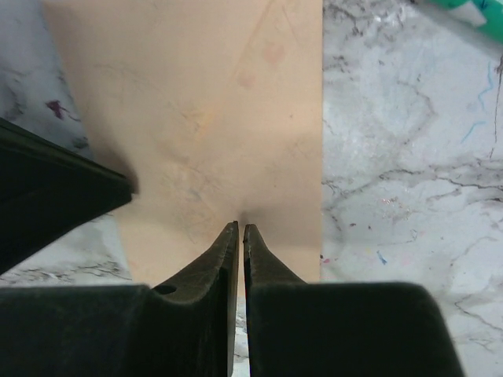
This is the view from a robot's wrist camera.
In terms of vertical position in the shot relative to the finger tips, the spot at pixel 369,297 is further down.
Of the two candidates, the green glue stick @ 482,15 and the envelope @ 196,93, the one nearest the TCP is the envelope.
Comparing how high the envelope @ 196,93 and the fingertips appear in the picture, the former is higher.
